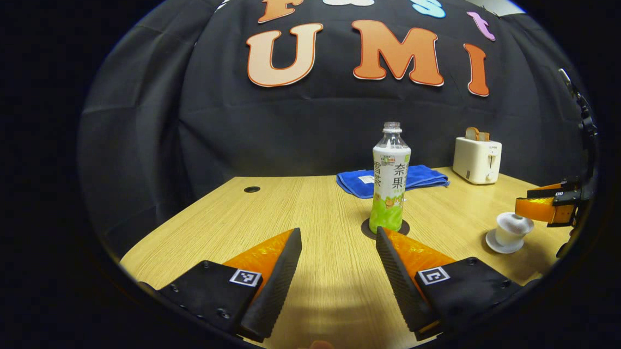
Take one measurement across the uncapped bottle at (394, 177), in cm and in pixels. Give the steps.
Real size ~ 5.0 cm
Endpoints: (374, 177), (406, 178)
Size in the image = sqrt((406 - 374)**2 + (178 - 177)**2) = 32 px
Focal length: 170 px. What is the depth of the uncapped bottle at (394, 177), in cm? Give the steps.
Depth = focal length * real size / size in the image = 170 * 5.0 / 32 = 26.6 cm
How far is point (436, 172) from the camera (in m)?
0.523
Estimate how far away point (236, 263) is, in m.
0.079
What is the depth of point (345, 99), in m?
0.558
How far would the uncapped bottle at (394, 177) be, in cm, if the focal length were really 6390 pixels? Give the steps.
Depth = focal length * real size / size in the image = 6390 * 5.0 / 32 = 998.4 cm
